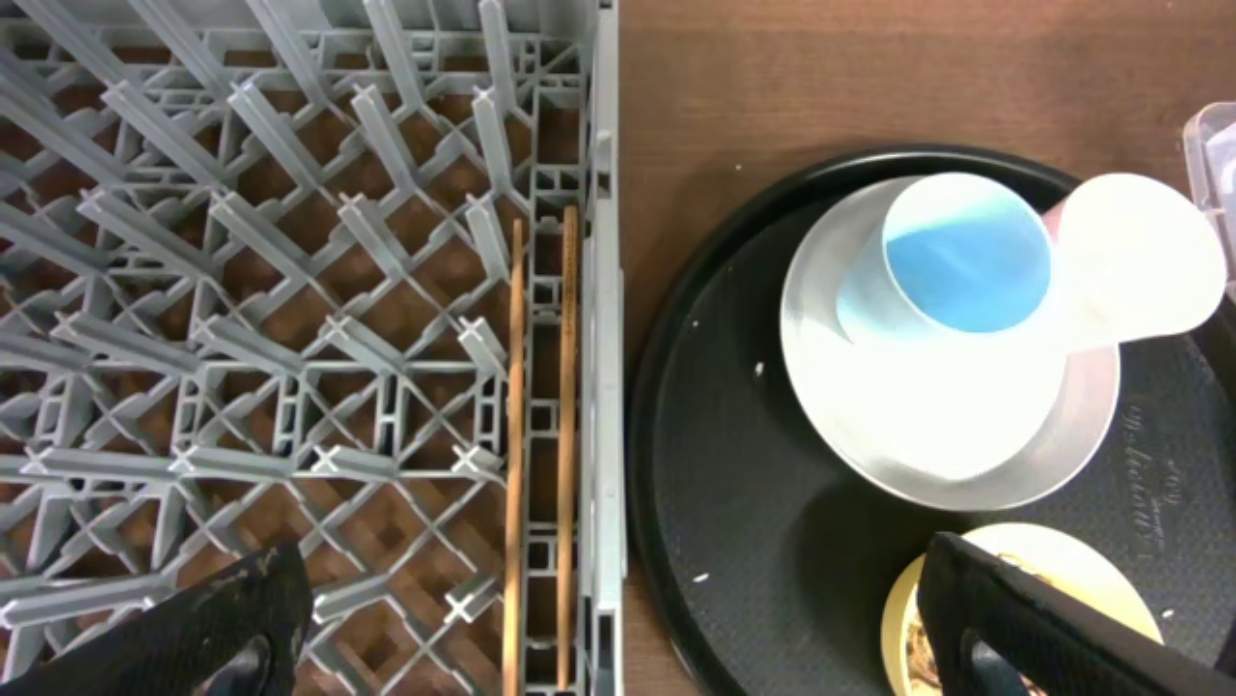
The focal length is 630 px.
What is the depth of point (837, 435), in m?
0.329
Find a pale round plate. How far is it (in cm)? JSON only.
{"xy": [968, 426], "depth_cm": 34.3}
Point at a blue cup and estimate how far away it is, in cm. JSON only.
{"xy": [951, 271], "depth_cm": 30.8}
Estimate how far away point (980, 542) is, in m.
0.282
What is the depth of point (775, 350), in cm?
34.9
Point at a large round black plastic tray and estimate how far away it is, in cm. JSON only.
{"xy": [775, 542], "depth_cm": 32.4}
